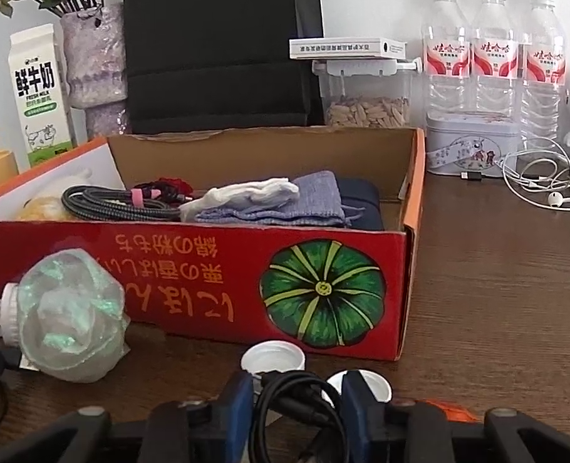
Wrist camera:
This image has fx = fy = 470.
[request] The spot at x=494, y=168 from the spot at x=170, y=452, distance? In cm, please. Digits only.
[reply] 49
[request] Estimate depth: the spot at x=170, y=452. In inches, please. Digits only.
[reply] 3
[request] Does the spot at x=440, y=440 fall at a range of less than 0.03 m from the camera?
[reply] no
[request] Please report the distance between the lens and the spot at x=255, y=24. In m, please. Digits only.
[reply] 0.52
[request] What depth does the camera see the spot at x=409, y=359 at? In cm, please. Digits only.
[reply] 22
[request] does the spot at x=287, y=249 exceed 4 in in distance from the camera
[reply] yes
